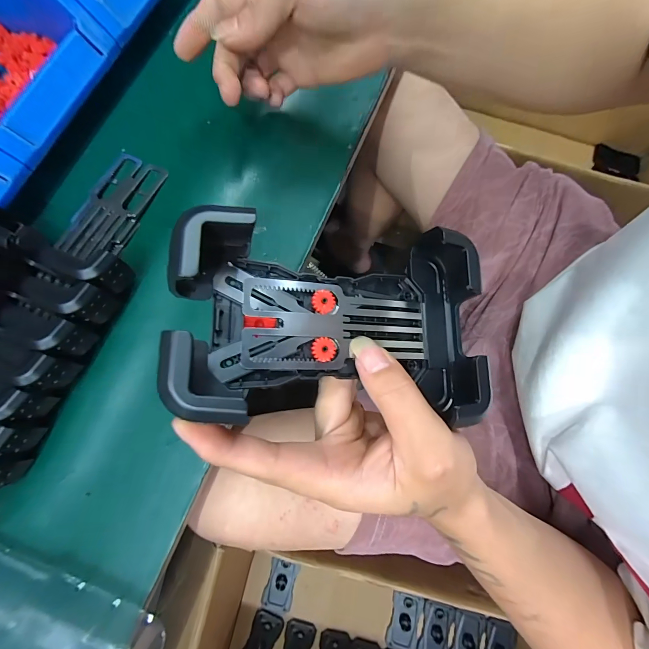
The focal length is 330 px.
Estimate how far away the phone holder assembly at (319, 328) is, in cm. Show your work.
Edge pixels: (159, 351), (487, 357)
True size ≈ 15.0 cm
Apparent size = √((487 - 159)² + (357 - 351)²) = 328 px
Distance = focal length · true size / apparent size = 330 · 15.0 / 328 = 15.1 cm
